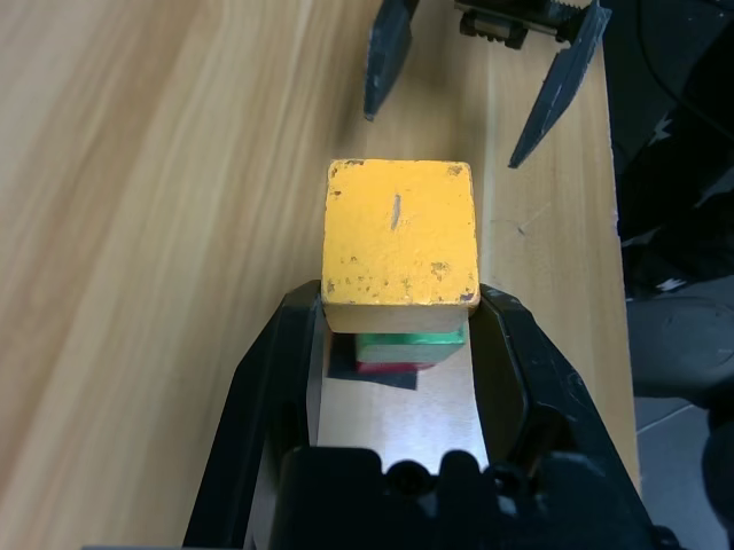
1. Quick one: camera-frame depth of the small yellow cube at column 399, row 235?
Around 0.103 metres.
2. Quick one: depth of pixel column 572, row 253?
Around 0.279 metres.
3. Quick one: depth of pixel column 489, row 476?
Around 0.062 metres.
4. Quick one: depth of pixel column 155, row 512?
Around 0.209 metres.
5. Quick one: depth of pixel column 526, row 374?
Around 0.083 metres.
